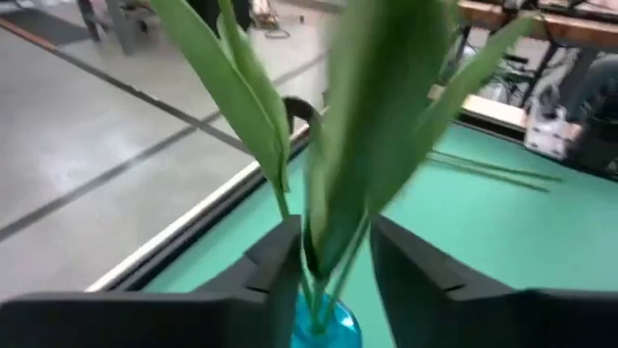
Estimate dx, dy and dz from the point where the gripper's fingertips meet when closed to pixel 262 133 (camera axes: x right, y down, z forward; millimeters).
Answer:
(-29, -36, 13)

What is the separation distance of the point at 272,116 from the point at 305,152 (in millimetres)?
348

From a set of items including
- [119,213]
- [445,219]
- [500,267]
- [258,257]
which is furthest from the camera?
[119,213]

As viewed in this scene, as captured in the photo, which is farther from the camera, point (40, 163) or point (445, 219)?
point (40, 163)

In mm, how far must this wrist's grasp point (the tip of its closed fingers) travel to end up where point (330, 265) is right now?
14

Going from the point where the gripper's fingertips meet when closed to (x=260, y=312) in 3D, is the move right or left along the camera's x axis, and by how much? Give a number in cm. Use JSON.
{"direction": "left", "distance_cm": 1.8}

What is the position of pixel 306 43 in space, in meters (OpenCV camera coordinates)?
(-0.045, -1.344, 3.164)

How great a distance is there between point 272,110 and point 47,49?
3.709 metres

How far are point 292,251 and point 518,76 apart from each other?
2.718 m

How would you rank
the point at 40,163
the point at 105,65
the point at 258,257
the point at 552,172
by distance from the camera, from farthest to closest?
1. the point at 105,65
2. the point at 40,163
3. the point at 552,172
4. the point at 258,257

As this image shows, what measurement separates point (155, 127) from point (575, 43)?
2.122 metres

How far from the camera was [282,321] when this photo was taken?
0.069 m

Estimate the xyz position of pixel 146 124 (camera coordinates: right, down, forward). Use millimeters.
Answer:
(-1048, -334, 1980)

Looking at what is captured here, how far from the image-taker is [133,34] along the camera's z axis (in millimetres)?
2996

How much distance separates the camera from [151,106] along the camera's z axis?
214.0cm

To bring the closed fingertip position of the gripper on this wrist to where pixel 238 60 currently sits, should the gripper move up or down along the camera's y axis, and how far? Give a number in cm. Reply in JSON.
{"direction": "up", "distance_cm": 6.3}

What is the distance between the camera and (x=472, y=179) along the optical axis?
446 mm

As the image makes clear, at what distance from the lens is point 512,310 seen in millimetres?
42

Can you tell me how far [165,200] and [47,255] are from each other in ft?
1.608

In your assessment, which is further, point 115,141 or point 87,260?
point 115,141

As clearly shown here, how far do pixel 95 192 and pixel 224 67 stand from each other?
1.759m

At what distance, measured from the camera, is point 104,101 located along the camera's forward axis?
7.123 ft

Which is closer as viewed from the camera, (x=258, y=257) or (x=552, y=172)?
(x=258, y=257)

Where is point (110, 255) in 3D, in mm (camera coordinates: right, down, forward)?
(-824, 324, 1275)

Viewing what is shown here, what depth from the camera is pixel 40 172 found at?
1625 mm

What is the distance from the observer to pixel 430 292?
6.4cm

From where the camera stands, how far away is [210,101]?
2.222 m
